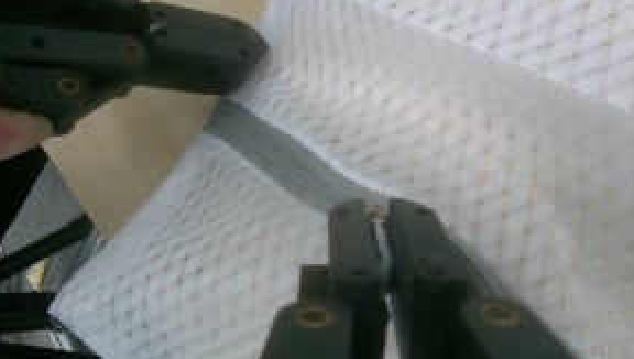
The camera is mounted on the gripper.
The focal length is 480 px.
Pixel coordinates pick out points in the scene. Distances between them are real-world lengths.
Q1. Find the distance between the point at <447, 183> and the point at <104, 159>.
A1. Approx. 16.7 centimeters

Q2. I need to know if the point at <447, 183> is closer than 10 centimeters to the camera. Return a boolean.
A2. False

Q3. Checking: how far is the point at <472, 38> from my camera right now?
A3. Approx. 13.7 centimeters

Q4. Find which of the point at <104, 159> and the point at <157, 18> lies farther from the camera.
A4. The point at <104, 159>

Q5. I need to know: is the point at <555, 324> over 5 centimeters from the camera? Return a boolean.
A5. True

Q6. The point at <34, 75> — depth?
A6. Approx. 12.2 centimeters

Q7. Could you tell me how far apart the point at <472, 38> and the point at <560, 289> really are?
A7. Approx. 7.3 centimeters

